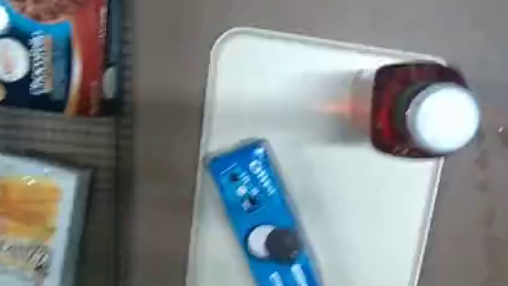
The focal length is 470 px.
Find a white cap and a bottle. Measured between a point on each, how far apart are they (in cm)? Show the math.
White cap: at (442, 115), depth: about 27.5 cm
Bottle: at (415, 108), depth: about 28.0 cm
Difference across the image: about 1.5 cm
Depth difference = 28.0 - 27.5 = 0.5 cm
Distance = sqrt(difference across the image^2 + depth difference^2) = sqrt(1.5^2 + 0.5^2) = 1.6 cm
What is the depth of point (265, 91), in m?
0.516
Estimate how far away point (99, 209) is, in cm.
54.4
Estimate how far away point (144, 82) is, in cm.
51.6
